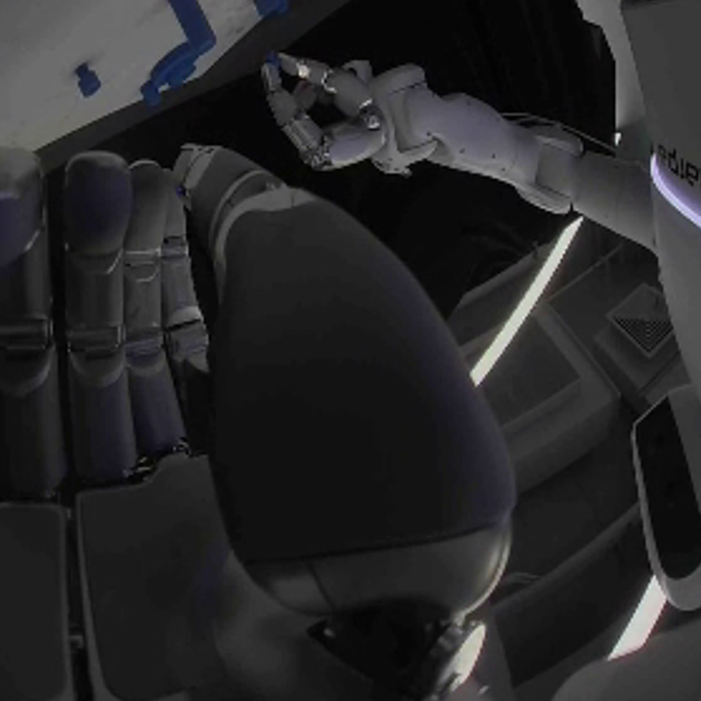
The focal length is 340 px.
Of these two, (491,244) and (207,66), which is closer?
(207,66)

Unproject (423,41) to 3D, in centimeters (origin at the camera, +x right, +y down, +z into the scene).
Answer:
(31.5, -83.1, 98.8)

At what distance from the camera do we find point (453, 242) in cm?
135.9

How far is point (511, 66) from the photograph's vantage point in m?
1.144

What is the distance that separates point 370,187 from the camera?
1097 mm

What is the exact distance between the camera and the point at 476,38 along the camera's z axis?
42.41 inches

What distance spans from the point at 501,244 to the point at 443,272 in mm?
315

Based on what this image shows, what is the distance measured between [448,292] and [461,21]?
890 millimetres

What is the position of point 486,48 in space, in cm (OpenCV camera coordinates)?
(61.2, -89.4, 110.2)

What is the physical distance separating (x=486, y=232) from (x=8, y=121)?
5.046 feet

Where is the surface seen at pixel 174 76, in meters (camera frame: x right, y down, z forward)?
(-0.162, -0.210, 0.245)

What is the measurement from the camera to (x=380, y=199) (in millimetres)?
1147

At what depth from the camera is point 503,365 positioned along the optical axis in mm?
2523

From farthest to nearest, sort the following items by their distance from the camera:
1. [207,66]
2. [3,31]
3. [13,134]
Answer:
[207,66], [13,134], [3,31]

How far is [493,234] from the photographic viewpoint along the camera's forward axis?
141.3 centimetres

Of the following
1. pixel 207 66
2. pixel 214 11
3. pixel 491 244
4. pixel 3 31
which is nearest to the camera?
pixel 3 31

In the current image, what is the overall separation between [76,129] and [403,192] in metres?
1.097

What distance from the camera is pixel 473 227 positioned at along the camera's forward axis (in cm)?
136.2

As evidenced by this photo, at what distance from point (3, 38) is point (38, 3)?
0.063ft

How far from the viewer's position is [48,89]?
108mm

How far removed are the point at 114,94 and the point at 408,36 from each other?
1.090m

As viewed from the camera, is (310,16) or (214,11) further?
(310,16)

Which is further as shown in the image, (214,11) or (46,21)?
(214,11)
